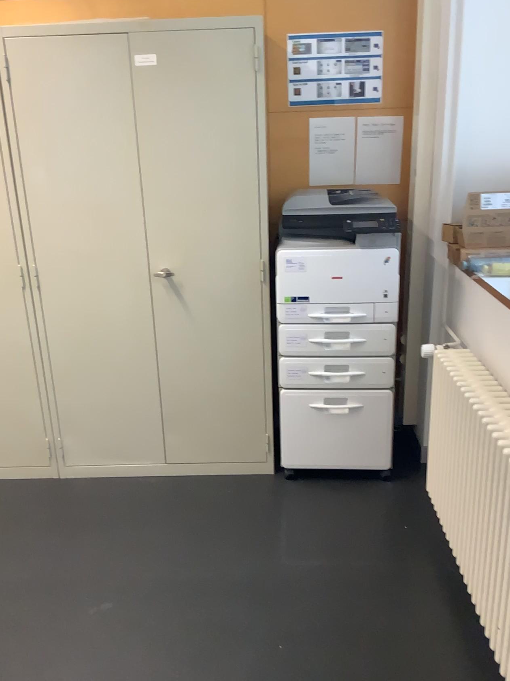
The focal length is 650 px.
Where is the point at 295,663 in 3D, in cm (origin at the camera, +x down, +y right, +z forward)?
(95, 12, 190)

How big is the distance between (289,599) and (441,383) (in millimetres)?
902

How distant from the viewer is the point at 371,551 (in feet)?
7.85

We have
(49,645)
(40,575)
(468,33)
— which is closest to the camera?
(49,645)

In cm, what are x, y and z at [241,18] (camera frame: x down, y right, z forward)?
(-127, -5, 256)

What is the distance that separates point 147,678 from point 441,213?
2067 millimetres

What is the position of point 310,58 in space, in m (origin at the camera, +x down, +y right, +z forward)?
(-1.25, 0.25, 2.88)

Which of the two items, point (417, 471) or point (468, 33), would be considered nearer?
point (468, 33)

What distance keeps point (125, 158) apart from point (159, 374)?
916mm

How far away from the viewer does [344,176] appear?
3042 millimetres

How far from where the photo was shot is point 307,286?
2.63 meters

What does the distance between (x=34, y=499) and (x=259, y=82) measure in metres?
1.99

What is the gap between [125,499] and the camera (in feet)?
9.21

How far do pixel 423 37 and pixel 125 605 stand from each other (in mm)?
2451

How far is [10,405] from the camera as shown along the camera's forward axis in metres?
2.92

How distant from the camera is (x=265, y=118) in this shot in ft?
9.73

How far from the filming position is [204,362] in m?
2.82

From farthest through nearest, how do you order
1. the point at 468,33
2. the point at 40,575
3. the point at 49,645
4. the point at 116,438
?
the point at 116,438 → the point at 468,33 → the point at 40,575 → the point at 49,645

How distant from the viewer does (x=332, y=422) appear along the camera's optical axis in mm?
2804

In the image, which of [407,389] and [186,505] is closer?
[186,505]

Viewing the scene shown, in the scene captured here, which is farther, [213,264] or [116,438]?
[116,438]

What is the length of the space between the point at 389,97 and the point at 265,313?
3.71 feet

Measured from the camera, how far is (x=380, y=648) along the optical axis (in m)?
1.94
